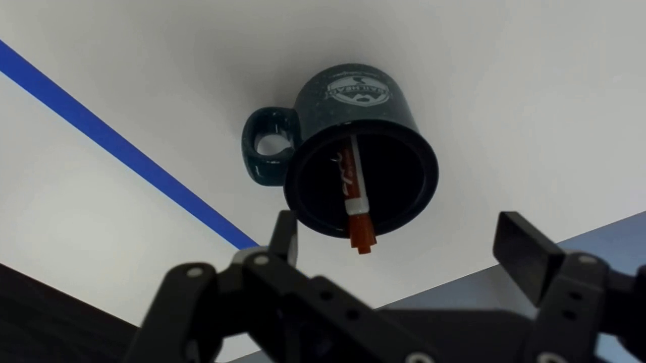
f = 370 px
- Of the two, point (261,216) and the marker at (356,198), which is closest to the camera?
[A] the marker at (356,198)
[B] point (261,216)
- A
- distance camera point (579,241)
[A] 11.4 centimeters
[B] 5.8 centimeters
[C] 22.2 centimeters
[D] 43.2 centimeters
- D
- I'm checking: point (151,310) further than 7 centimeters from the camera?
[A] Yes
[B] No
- A
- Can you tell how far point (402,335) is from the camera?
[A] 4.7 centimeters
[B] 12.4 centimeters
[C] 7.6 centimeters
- C
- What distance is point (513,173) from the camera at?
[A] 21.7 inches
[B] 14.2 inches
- B
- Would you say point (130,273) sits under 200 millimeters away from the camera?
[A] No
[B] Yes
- A
